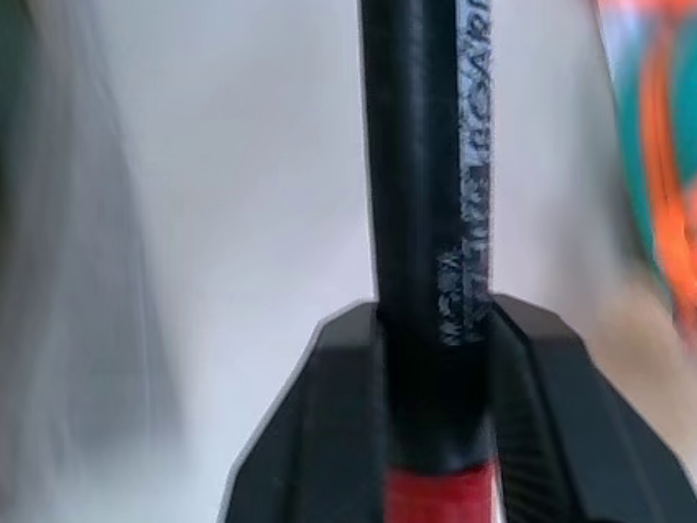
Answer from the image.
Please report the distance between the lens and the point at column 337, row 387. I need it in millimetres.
About 72 millimeters.
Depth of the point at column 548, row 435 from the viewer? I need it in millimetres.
About 64 millimeters.
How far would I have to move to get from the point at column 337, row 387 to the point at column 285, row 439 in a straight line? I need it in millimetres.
About 8 millimeters.
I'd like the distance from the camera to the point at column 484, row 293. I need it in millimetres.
About 89 millimeters.
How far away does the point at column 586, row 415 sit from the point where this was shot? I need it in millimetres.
About 65 millimeters.
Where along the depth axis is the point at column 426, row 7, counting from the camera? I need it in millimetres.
About 78 millimeters.
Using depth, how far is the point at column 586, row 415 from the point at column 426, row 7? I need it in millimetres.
About 51 millimeters.
